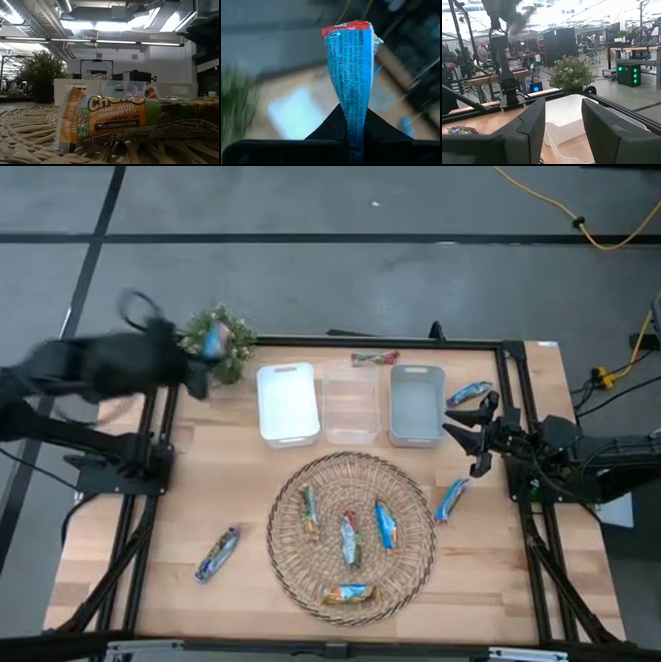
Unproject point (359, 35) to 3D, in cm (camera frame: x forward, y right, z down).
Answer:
(6.8, 1.3, -2.1)

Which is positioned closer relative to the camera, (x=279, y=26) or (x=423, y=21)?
(x=423, y=21)

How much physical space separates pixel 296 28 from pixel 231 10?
32.05 inches

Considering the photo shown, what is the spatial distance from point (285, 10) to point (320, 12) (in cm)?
72.2

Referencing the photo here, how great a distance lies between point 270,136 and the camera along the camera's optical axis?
39.6 centimetres

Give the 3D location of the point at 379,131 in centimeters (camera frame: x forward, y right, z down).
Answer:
(6.4, 2.1, 2.1)

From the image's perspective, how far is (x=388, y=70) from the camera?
2.960 feet

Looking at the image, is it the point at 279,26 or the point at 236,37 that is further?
the point at 279,26

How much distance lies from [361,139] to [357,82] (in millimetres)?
27

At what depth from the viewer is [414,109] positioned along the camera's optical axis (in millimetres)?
743

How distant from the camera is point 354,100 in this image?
0.235 ft

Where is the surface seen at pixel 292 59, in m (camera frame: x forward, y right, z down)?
(1.772, -0.458, -0.270)

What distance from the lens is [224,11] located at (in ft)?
5.766

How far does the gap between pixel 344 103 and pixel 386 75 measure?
0.858 metres

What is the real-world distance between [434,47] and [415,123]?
733 mm

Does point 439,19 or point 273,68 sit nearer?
point 439,19

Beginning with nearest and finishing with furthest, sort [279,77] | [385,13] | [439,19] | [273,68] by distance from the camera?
[279,77], [439,19], [273,68], [385,13]

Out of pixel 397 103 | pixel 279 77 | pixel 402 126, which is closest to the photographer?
pixel 279 77

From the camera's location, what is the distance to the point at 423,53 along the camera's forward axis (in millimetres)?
1170

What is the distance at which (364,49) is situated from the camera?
0.223ft

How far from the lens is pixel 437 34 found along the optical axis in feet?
3.667

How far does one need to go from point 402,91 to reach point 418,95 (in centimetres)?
10.1

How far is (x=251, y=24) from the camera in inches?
72.28
